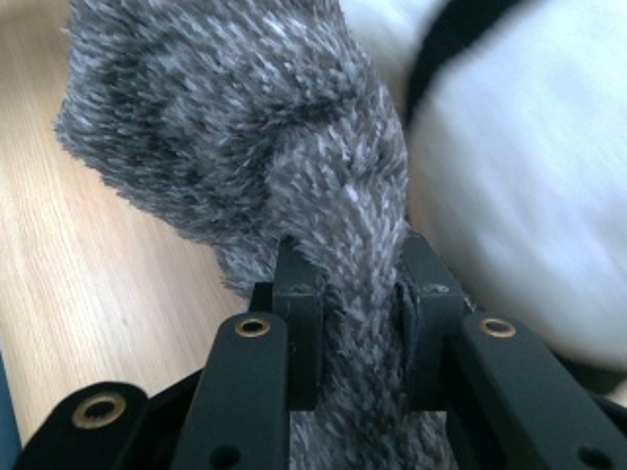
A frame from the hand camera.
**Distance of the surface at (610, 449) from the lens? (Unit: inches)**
1.9 in

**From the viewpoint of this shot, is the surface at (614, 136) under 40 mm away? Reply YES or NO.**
NO

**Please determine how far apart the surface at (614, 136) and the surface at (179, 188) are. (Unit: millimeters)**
100 mm

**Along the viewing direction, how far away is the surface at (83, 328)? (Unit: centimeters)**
20.8 cm

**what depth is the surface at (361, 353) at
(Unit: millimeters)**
80 mm

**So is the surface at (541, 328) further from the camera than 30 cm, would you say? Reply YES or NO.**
NO

